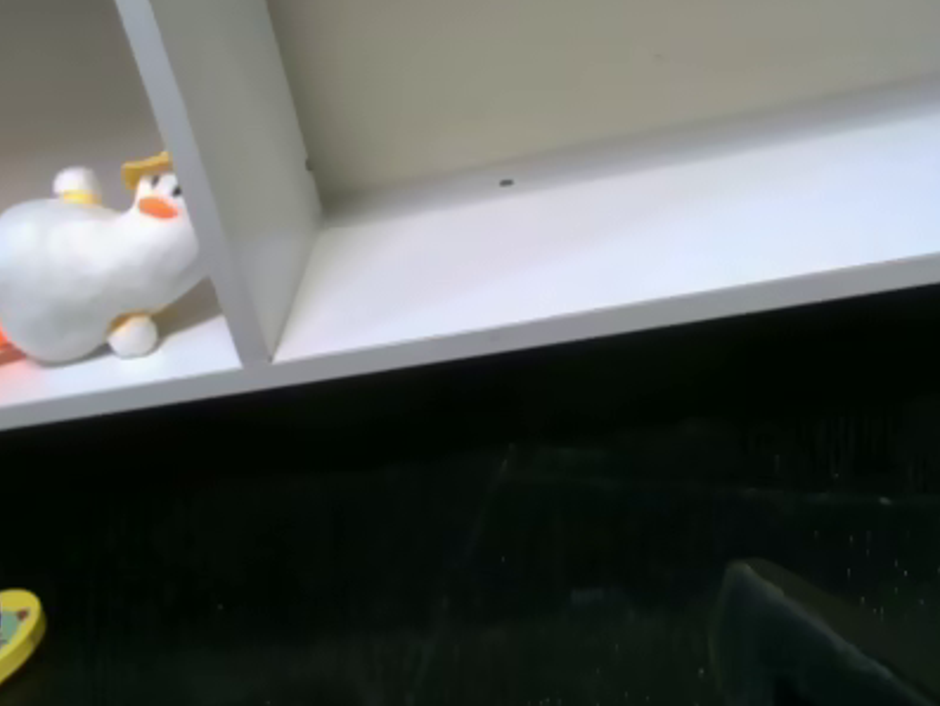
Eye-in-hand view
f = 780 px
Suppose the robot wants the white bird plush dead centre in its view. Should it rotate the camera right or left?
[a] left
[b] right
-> a
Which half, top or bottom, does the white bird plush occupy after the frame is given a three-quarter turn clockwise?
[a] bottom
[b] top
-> a
